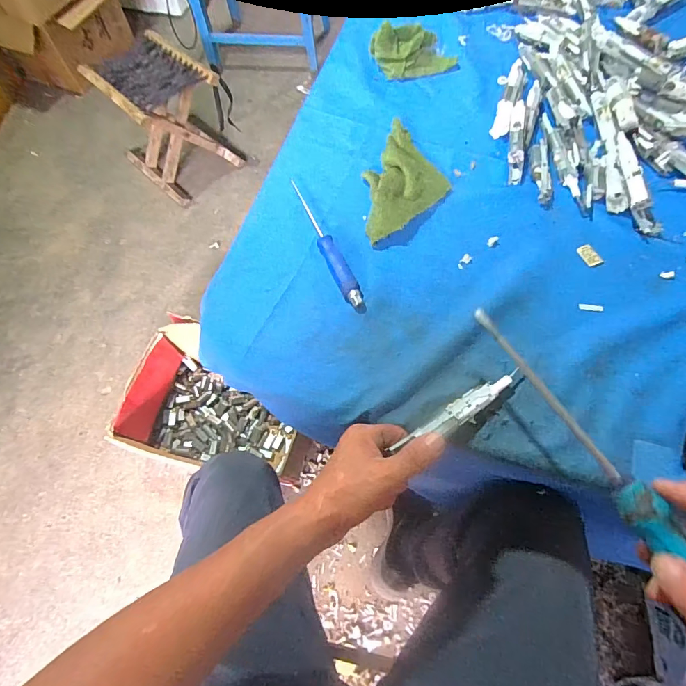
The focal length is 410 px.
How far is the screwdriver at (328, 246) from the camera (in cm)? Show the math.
Edges: (293, 180), (362, 313)
Actual span parallel to the image plane ≈ 16.5 cm
Span in pixels = √((362 - 293)² + (313 - 180)²) = 150 px
Distance = focal length · actual span / span in pixels = 410 · 16.5 / 150 = 45.1 cm
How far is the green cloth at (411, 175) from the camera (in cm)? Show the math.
Edges: (368, 239), (445, 176)
Actual span parallel to the image plane ≈ 11.7 cm
Span in pixels = √((445 - 368)² + (239 - 176)²) = 99 px
Distance = focal length · actual span / span in pixels = 410 · 11.7 / 99 = 48.5 cm
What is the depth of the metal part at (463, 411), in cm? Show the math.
Edges: (387, 454), (518, 370)
Actual span parallel to the image plane ≈ 13.7 cm
Span in pixels = √((518 - 387)² + (454 - 370)²) = 156 px
Distance = focal length · actual span / span in pixels = 410 · 13.7 / 156 = 36.0 cm
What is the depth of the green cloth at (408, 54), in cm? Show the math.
Edges: (372, 57), (456, 57)
Actual span parallel to the image plane ≈ 11.9 cm
Span in pixels = 456 - 372 = 84 px
Distance = focal length · actual span / span in pixels = 410 · 11.9 / 84 = 58.1 cm
